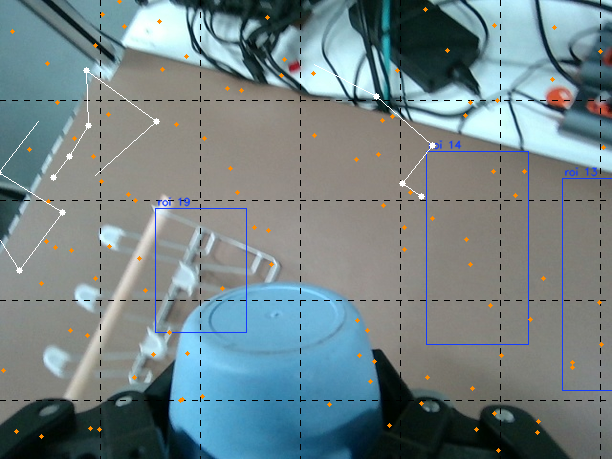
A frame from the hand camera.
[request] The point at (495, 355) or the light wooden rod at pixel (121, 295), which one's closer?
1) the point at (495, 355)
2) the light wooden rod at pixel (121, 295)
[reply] 2
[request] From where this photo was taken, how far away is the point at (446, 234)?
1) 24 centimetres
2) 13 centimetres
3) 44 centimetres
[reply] 3
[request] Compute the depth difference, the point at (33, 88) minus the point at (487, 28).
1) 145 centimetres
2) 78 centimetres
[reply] 1
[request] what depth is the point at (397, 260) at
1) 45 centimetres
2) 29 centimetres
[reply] 1
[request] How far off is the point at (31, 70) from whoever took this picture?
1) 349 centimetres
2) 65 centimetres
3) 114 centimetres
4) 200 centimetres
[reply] 4
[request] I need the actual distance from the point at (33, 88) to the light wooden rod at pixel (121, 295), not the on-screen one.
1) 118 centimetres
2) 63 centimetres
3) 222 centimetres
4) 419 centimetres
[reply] 3
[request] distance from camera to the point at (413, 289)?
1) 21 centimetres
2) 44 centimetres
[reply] 2
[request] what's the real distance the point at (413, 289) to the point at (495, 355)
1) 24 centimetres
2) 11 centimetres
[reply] 2
